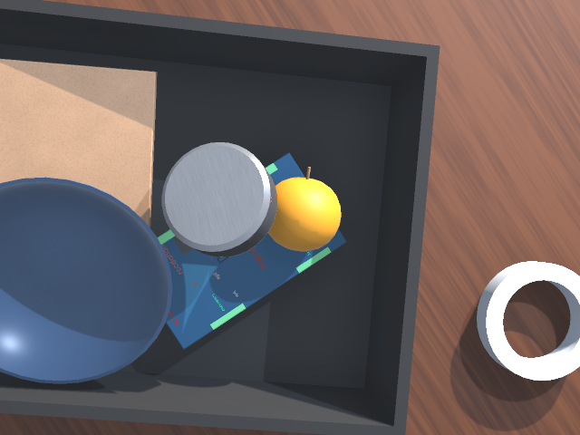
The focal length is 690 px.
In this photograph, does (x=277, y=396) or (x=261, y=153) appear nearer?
(x=277, y=396)

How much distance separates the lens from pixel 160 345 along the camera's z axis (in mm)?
623

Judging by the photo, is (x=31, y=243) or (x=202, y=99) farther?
(x=202, y=99)

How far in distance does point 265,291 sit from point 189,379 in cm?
10.7

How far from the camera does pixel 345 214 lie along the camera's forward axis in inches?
25.08

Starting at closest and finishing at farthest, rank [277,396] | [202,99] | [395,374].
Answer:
1. [395,374]
2. [277,396]
3. [202,99]

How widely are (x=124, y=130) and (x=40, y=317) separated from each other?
0.541 ft

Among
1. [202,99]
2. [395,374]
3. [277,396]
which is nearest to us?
[395,374]

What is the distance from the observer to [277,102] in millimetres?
632

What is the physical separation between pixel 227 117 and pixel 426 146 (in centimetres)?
19.5

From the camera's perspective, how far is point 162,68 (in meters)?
0.62

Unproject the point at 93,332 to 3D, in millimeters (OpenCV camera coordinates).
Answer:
(-158, 92, 555)

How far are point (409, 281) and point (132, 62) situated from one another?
1.031 feet

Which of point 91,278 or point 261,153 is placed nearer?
point 91,278

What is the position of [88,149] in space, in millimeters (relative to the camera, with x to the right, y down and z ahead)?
(-157, -52, 536)

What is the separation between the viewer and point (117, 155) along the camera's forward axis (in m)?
0.54

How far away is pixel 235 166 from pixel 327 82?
0.538ft

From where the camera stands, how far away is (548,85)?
656 millimetres

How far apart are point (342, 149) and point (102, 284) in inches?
9.61

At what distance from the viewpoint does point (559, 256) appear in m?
0.66

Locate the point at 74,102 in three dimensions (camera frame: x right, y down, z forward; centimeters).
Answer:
(-16.4, -8.7, 52.7)

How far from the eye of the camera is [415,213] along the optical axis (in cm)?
52.3

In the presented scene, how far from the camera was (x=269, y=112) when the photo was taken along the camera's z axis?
631 millimetres
